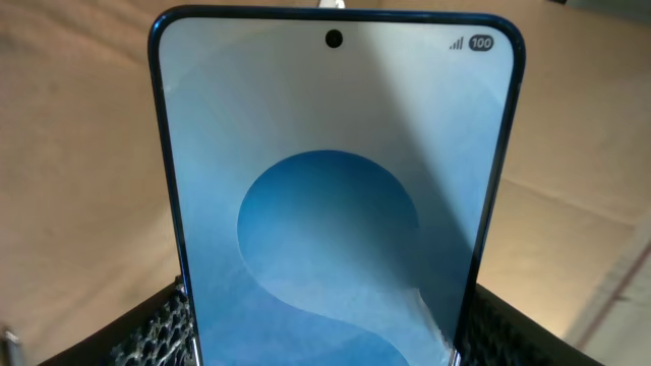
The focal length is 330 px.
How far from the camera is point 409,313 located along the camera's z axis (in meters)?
0.09

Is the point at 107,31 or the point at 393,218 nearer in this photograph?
the point at 393,218

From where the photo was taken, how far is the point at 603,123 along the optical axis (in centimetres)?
74.6

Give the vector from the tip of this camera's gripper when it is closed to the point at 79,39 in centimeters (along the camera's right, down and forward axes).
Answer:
(-13.9, -11.5, 8.9)

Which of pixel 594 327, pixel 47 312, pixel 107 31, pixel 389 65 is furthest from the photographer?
pixel 594 327

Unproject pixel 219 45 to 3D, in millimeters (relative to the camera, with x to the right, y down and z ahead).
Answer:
(-22, -28, 67)

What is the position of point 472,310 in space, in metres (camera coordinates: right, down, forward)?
(0.039, 0.034, 0.088)

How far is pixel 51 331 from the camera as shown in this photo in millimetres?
249

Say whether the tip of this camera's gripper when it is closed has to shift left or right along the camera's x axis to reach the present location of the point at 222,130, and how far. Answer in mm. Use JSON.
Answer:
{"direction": "left", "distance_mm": 22}

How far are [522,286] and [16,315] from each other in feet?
3.24

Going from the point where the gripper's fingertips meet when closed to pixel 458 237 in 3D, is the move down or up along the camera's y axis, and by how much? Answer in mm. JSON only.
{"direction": "up", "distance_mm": 21}

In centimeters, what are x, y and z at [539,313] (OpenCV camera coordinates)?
(56.0, 34.5, 86.7)

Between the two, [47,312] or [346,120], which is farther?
[47,312]

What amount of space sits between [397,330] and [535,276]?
94.7 centimetres

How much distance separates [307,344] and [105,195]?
0.740 ft

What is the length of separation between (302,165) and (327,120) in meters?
0.01

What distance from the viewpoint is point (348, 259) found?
0.08 meters

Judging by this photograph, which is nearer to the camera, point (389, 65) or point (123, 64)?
point (389, 65)

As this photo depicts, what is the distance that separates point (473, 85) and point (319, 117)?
0.03 metres

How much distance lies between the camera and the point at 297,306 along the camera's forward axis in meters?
0.09

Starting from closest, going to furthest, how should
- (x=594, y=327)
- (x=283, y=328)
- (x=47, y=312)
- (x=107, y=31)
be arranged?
(x=283, y=328)
(x=107, y=31)
(x=47, y=312)
(x=594, y=327)

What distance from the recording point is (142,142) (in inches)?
10.28

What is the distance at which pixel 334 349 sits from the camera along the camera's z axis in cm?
9.3

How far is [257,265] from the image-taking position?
0.08 m

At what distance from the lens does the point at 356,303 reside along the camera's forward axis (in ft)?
0.29

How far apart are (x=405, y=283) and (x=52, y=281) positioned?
0.26 m

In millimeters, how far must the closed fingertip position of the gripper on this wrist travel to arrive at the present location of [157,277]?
329
